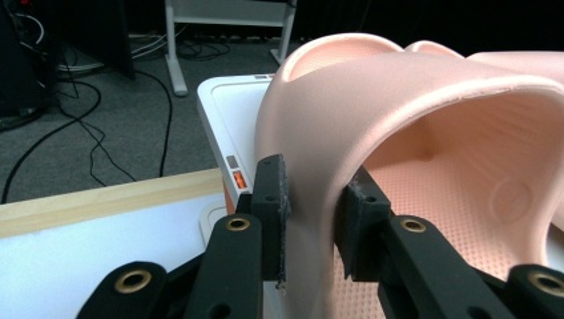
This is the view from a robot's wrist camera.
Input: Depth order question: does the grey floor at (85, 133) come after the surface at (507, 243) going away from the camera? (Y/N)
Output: Y
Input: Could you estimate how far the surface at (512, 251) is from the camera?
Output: 141 mm
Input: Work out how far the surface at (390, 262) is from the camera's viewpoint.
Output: 70 mm
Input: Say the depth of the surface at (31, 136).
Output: 1202 mm
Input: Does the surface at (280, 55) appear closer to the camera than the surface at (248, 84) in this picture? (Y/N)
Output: N
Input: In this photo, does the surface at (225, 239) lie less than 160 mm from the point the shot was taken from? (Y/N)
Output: Y
